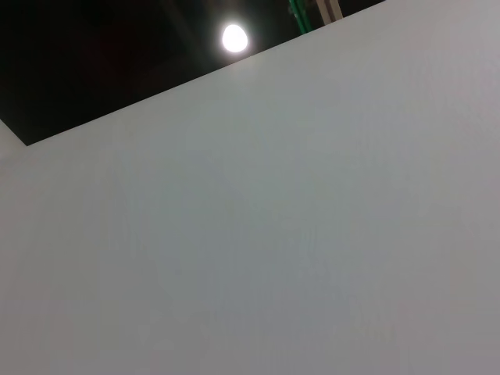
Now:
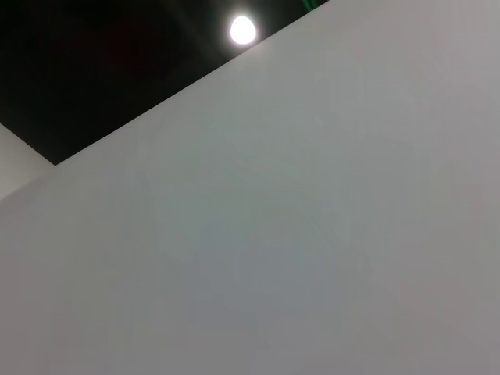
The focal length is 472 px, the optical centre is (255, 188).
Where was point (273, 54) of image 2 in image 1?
[260, 72]
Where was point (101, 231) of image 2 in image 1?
[67, 224]
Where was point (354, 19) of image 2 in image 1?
[341, 50]
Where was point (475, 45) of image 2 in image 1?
[449, 94]
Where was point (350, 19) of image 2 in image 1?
[338, 50]
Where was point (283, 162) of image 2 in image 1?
[256, 179]
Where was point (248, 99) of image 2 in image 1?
[231, 113]
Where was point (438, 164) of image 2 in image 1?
[401, 203]
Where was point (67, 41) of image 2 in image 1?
[57, 25]
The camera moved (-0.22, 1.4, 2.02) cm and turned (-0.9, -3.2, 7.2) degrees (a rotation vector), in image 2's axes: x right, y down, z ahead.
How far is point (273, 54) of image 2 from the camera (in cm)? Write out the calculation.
In image 1: (260, 72)
Lens distortion: small
Corrected for the turn = (260, 72) rotated by (0.9, 3.2, -7.2) degrees = (271, 63)
Shift in y = 63 - 54 = 9 px, too small to triangulate
Estimated depth ≈ 112.3 cm
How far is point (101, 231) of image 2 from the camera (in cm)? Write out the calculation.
In image 1: (67, 224)
Lens distortion: small
Corrected for the turn = (67, 224) rotated by (0.9, 3.2, -7.2) degrees = (102, 237)
Shift in y = 237 - 231 = 6 px, too small to triangulate
Estimated depth ≈ 101.8 cm
